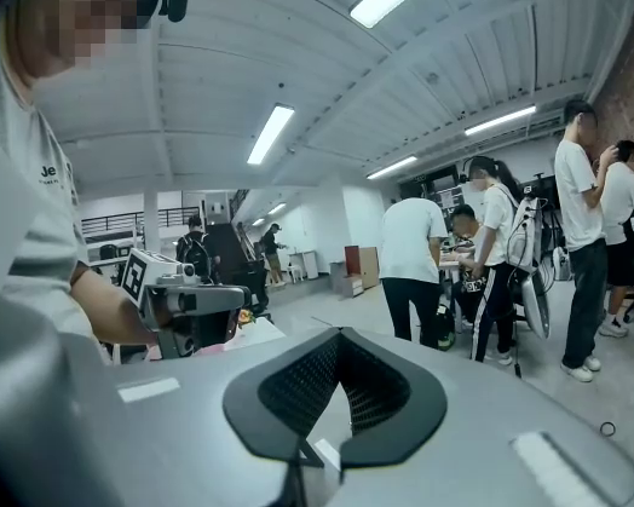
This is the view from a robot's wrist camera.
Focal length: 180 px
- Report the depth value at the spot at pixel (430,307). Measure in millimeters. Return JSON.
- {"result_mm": 1001}
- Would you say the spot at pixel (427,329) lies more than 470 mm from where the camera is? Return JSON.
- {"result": true}
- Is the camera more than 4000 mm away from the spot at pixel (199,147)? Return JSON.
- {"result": false}
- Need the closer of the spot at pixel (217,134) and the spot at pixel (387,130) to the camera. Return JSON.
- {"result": "spot at pixel (217,134)"}
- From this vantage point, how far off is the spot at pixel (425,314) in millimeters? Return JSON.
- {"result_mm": 1028}
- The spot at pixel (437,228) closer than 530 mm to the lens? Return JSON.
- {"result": false}
